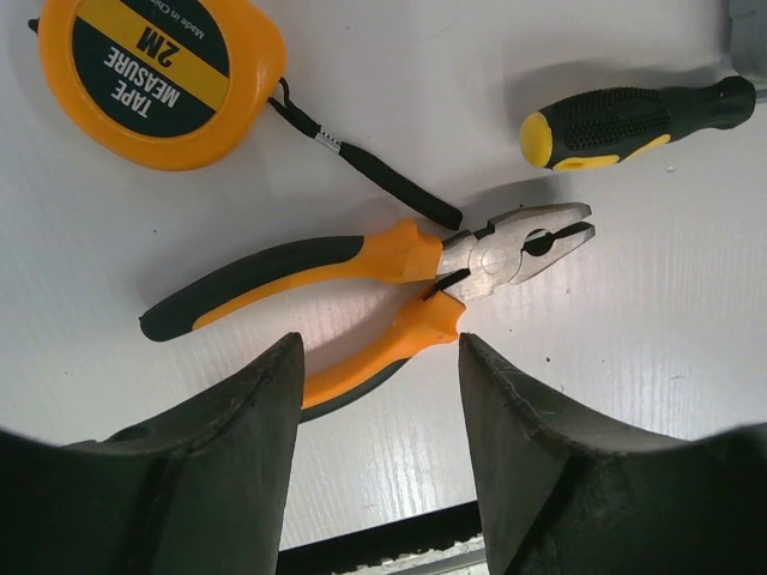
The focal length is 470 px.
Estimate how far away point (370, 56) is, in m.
0.152
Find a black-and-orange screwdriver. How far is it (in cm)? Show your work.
Position in the image: (597, 128)
Edge pixels: (636, 87), (648, 148)
Apparent size = sqrt((648 - 636)**2 + (148 - 87)**2) = 62 px
Physical size ~ 2.0 cm
Depth = focal length * physical size / apparent size = 470 * 2.0 / 62 = 15.2 cm
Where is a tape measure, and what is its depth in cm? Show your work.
Position in the image: (165, 80)
Edge pixels: (49, 85), (275, 85)
Apparent size = 275 - 49 = 226 px
Physical size ~ 6.0 cm
Depth = focal length * physical size / apparent size = 470 * 6.0 / 226 = 12.5 cm
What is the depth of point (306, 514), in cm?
21.4
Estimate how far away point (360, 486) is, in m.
0.213
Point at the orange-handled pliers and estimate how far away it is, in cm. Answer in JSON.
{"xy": [520, 242], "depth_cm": 16.5}
